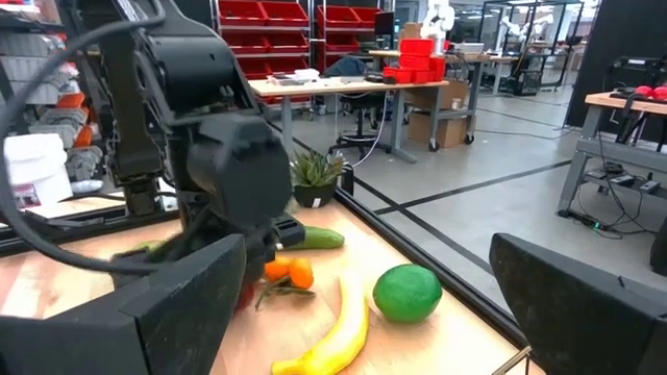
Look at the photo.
Considering the location of the cucumber at pixel 323,239, what displacement along the camera's left/right, up/down and forward/back would the green fruit at pixel 406,291 need to reach it?
=> 103 mm left, 38 mm up and 156 mm forward
Does the green fruit at pixel 406,291 have a width larger than 39 mm? (yes/no)
=> yes
